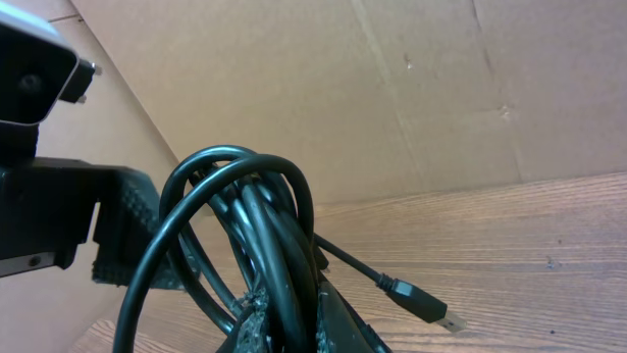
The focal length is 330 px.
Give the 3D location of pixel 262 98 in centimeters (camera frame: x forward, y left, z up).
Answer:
(65.1, 10.1, 15.4)

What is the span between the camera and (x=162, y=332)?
0.62 meters

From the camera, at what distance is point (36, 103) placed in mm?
140

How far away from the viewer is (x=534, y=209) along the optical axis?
0.44 meters

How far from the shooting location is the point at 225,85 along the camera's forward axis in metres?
0.68

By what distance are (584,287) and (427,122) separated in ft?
0.92

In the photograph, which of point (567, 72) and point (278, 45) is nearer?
point (567, 72)

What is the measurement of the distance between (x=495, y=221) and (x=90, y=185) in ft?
1.52

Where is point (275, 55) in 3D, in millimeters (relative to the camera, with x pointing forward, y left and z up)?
(579, 67, 212)

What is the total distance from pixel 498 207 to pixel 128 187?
0.47 metres

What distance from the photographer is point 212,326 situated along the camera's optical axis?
22.07 inches

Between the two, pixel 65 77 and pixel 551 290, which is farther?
pixel 551 290

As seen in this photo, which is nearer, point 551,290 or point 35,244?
point 35,244

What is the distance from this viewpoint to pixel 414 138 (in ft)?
1.77

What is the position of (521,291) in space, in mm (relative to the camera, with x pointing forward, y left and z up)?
(353, -221, -122)

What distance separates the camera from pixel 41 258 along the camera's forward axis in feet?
0.55

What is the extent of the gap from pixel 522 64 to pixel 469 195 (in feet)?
0.66

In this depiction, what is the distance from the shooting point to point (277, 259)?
69mm

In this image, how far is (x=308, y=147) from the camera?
662 millimetres

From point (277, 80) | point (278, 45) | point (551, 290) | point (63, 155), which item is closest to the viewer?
point (551, 290)

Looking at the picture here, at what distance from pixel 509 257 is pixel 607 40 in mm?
260

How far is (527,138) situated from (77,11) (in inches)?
41.79

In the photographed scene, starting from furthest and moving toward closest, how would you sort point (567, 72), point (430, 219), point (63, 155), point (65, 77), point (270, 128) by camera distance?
1. point (63, 155)
2. point (270, 128)
3. point (430, 219)
4. point (567, 72)
5. point (65, 77)
